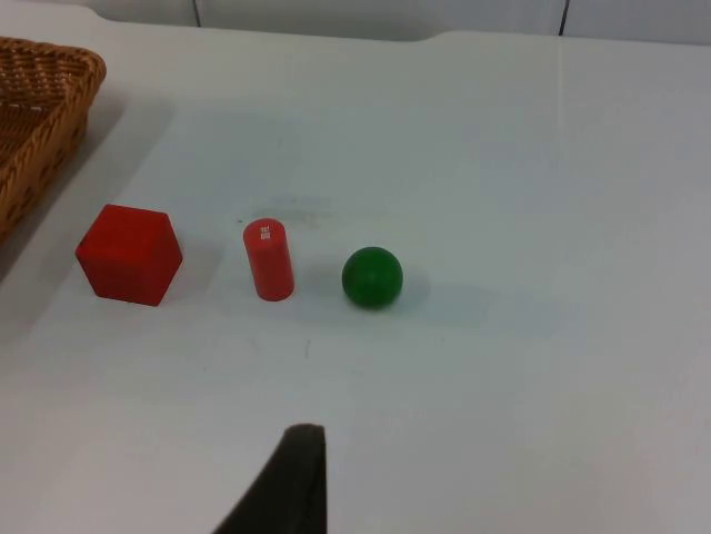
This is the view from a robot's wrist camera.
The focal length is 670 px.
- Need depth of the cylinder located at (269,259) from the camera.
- 46.0 cm.
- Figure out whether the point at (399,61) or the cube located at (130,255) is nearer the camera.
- The cube located at (130,255).
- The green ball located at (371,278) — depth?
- 46.1 cm.
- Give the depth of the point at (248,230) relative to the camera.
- 45.5 cm.
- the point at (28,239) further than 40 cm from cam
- Yes.
